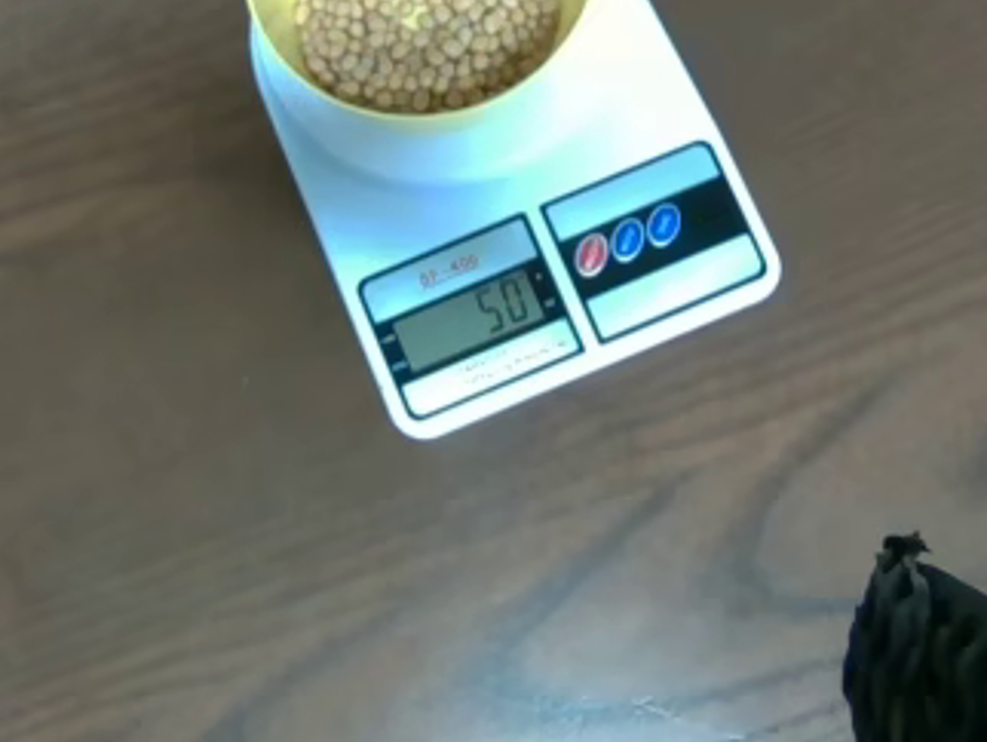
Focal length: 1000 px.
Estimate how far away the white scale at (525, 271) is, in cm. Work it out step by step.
Physical span ≈ 15.2 cm
Edges: (318, 241), (697, 90)
Apparent span = √((697 - 318)² + (241 - 90)²) = 408 px
Depth = focal length · physical span / apparent span = 1000 · 15.2 / 408 = 37.3 cm
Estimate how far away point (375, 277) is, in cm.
36.5
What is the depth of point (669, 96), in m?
0.373
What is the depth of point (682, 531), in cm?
35.3
